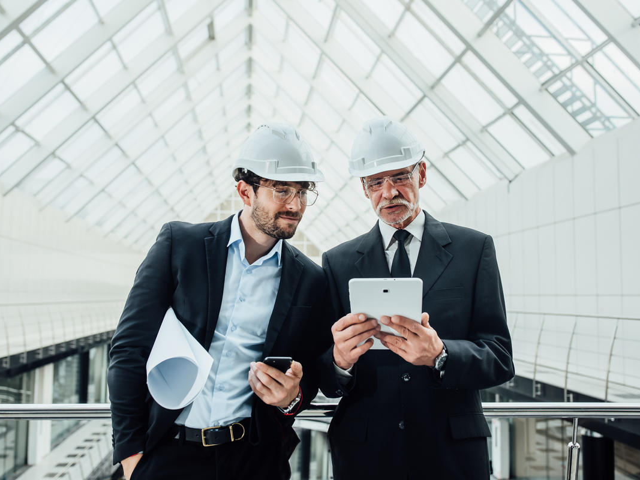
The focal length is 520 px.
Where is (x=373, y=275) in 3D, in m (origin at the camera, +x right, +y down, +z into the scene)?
(0.22, 0.14, 2.10)

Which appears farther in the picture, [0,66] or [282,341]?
[0,66]

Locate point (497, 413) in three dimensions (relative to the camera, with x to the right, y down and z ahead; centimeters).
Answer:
(79, 78, 234)

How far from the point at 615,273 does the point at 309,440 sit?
15789 millimetres

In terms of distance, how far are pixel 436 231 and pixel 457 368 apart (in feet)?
2.00

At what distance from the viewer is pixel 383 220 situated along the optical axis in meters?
2.23

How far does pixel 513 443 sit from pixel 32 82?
13873 mm

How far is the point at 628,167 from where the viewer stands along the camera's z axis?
30.1ft

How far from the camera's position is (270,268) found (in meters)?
2.11

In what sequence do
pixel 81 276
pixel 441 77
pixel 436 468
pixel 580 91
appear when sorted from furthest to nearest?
pixel 81 276, pixel 441 77, pixel 580 91, pixel 436 468

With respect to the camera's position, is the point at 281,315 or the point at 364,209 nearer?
the point at 281,315

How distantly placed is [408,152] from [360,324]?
2.83 ft

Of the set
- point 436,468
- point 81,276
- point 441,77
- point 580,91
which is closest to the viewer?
point 436,468

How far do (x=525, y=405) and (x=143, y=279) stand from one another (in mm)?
1779

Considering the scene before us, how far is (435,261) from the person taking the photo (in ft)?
6.85

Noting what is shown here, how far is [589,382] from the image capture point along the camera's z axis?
329 inches

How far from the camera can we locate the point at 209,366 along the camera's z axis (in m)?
1.73

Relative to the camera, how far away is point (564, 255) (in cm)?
1138

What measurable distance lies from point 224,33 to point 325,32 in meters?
4.58

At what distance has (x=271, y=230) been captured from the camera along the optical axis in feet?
6.77

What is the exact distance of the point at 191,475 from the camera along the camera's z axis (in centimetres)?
183

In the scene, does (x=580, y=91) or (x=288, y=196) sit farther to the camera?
(x=580, y=91)

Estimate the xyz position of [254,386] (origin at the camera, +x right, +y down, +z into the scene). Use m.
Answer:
(-0.23, 0.51, 1.80)
